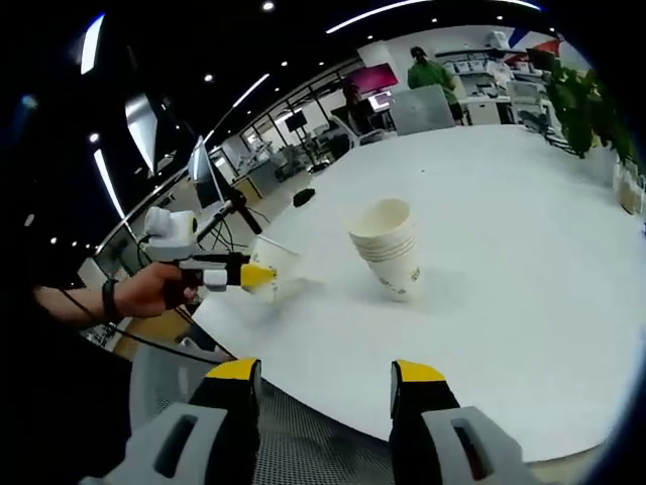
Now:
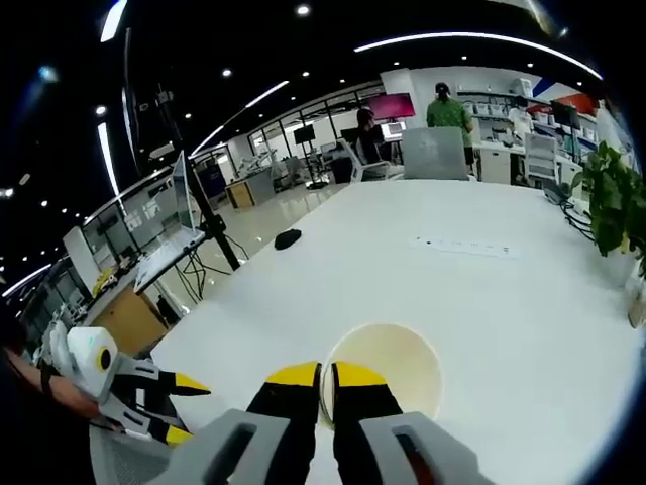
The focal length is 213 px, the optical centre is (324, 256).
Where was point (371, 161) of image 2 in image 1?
[366, 131]
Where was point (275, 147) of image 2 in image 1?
[269, 139]
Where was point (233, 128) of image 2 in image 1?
[225, 130]
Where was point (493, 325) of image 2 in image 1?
[491, 211]
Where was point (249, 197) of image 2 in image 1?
[255, 191]
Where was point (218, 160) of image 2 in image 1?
[216, 163]
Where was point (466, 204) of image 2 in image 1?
[455, 143]
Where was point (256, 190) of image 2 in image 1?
[260, 183]
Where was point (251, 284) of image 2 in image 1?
[281, 235]
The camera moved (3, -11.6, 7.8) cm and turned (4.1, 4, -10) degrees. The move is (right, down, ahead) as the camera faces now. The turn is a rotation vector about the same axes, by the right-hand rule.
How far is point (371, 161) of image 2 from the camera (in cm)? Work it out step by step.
Match in image 1: (366, 131)
Lens distortion: too large to triangulate
Depth ≈ 193.9 cm
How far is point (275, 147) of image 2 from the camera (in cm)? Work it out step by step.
Match in image 1: (269, 139)
Lens distortion: too large to triangulate
Depth ≈ 506.2 cm
